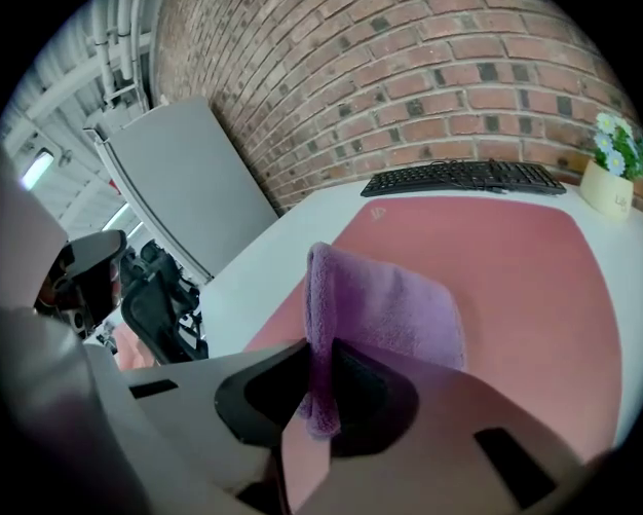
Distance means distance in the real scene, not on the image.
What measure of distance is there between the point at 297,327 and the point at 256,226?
742mm

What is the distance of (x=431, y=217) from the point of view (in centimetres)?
21.0

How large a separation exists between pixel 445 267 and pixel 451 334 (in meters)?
0.072

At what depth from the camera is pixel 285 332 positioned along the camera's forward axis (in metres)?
0.177

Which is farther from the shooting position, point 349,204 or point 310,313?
point 349,204

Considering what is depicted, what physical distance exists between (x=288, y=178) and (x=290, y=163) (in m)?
0.087

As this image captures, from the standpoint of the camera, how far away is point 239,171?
68.0 cm

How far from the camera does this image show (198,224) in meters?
0.584

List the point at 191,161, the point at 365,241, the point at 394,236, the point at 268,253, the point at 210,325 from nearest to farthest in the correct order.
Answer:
the point at 394,236 < the point at 365,241 < the point at 210,325 < the point at 268,253 < the point at 191,161

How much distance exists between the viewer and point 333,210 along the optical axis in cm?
39.7

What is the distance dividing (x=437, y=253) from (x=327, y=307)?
0.154m

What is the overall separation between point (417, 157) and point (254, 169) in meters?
0.826

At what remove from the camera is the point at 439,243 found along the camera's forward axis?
171 mm

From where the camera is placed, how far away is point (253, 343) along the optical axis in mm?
182

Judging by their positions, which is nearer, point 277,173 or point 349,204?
point 349,204

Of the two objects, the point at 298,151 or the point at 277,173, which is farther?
the point at 277,173

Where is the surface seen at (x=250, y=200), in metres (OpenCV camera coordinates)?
(-0.374, -0.298, 0.748)

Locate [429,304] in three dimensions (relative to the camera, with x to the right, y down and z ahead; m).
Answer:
(0.100, 0.043, 0.123)

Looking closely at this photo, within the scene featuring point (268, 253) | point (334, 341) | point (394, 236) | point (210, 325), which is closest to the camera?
point (334, 341)

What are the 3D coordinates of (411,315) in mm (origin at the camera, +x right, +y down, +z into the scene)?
(79, 50, 120)

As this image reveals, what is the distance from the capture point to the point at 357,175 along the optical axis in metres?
0.493

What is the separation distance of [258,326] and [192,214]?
25.95 inches

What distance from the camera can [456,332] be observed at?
0.348 ft
